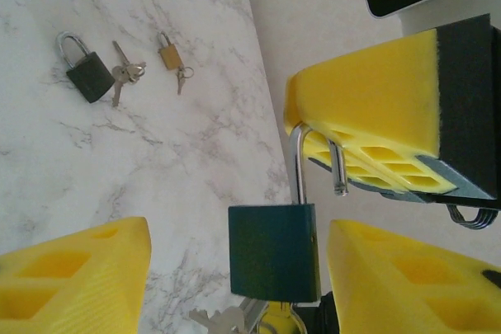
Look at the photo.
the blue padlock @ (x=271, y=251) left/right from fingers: 0.009 m to the right
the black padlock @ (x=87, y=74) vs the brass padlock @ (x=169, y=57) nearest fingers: The black padlock
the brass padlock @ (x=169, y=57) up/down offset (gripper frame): 0.029 m down
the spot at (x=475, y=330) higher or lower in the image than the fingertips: Lower
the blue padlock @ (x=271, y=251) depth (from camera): 0.084 m
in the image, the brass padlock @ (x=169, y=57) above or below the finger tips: Above
